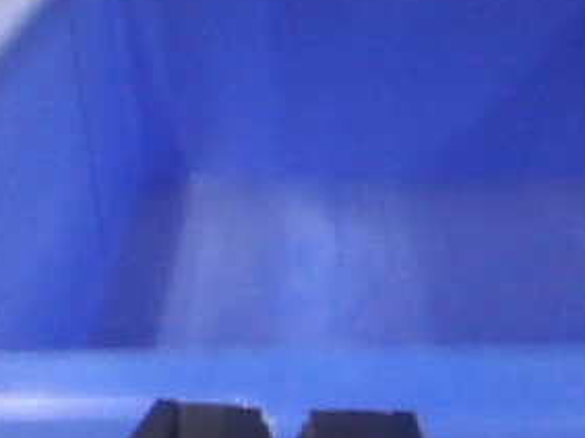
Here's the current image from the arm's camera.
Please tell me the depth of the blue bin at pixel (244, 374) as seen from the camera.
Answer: 18.5 centimeters
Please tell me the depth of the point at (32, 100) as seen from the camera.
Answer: 40.7 centimeters
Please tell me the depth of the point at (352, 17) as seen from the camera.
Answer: 59.7 centimeters
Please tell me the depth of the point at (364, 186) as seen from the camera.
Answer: 63.3 centimeters
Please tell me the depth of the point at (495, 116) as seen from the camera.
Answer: 62.2 centimeters
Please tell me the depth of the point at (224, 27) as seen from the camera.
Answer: 59.9 centimeters
